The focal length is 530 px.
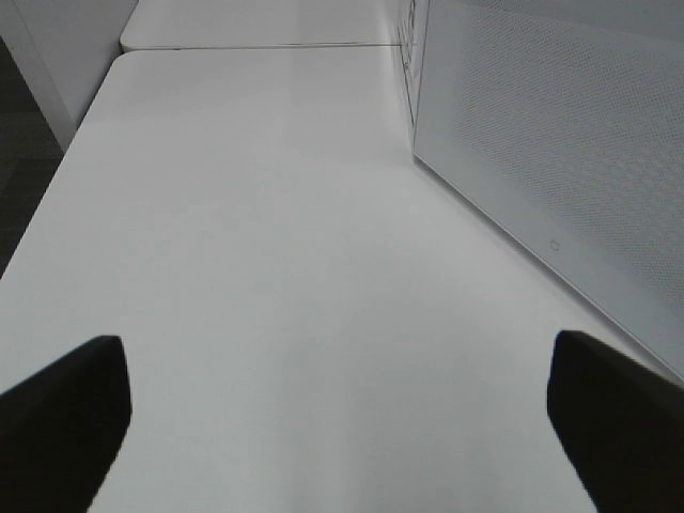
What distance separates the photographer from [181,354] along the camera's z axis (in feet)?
1.26

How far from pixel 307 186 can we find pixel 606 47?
277mm

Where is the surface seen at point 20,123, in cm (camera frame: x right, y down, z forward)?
(-98.6, -34.0, 164.7)

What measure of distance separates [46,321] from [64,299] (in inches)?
0.82

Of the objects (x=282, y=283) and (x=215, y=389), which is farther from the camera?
(x=282, y=283)

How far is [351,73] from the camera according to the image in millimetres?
628

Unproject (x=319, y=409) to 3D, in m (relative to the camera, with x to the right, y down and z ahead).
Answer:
(-0.014, 0.118, 0.354)

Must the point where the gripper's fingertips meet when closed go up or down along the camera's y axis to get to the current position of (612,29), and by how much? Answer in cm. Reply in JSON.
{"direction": "up", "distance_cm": 14.3}

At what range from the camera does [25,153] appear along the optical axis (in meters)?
1.55

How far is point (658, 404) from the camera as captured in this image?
86 mm

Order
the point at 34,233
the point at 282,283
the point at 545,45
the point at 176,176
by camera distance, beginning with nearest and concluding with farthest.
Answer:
the point at 545,45
the point at 282,283
the point at 34,233
the point at 176,176

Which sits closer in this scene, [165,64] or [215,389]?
[215,389]

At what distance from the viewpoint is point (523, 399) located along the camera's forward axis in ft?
1.17

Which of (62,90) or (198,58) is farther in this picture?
(198,58)

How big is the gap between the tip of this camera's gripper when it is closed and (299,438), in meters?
0.24

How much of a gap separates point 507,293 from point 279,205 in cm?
21.2

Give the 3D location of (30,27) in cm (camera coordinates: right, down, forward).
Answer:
(-29.3, -19.5, 50.3)

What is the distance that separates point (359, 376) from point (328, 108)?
0.32 metres

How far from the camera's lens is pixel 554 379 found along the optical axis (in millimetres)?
119

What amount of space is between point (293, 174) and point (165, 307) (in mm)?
177

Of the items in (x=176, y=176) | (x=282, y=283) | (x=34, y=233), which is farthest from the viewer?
(x=176, y=176)

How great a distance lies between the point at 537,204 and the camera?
399mm

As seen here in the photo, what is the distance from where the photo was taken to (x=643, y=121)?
0.979 feet

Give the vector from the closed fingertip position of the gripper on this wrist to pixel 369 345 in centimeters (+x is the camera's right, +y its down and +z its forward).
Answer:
(2.2, 5.0, 26.4)

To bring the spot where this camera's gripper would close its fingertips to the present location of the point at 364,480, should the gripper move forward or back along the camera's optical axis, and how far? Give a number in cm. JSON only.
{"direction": "forward", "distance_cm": 20.3}

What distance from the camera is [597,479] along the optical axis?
0.339 feet

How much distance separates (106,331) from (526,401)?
0.30 metres
